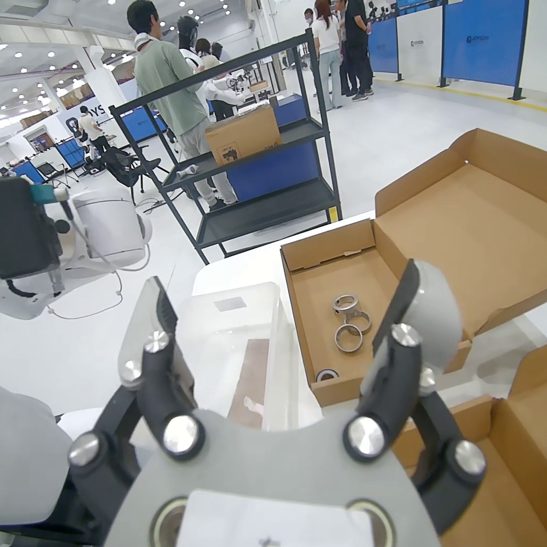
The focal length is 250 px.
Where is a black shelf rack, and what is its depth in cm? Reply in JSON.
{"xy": [309, 197], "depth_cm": 147.9}
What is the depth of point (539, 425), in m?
0.224
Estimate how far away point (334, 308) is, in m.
0.465
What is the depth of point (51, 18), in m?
4.230
